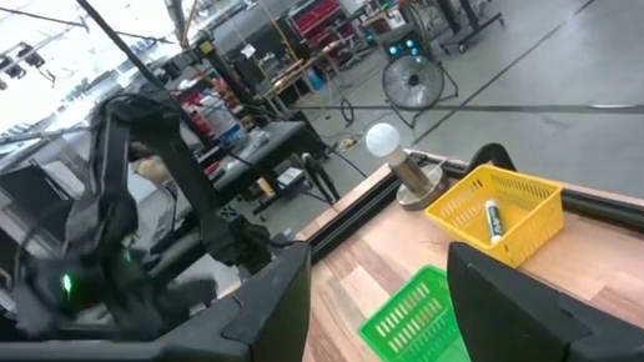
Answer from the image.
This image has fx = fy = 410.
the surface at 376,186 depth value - 83.0 cm
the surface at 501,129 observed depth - 260.5 cm
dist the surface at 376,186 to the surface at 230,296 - 76.6 cm
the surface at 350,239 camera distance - 75.4 cm
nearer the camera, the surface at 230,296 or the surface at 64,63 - the surface at 230,296
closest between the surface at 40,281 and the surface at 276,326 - the surface at 276,326
